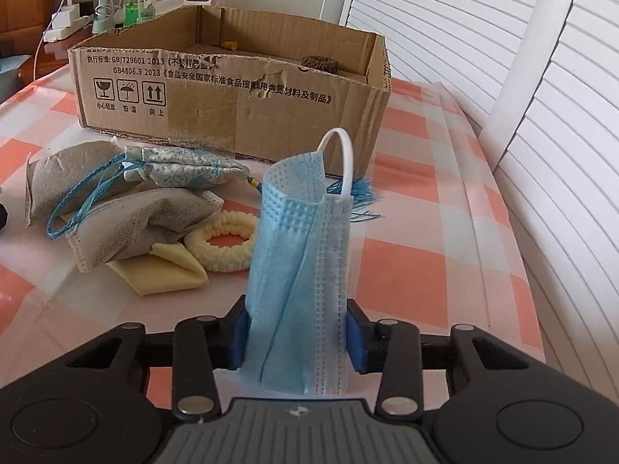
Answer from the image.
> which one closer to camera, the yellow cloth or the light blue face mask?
The light blue face mask, it seems.
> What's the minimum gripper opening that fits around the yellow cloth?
I'd say 2.4cm.
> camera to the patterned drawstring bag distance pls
Looks like 19.6cm.
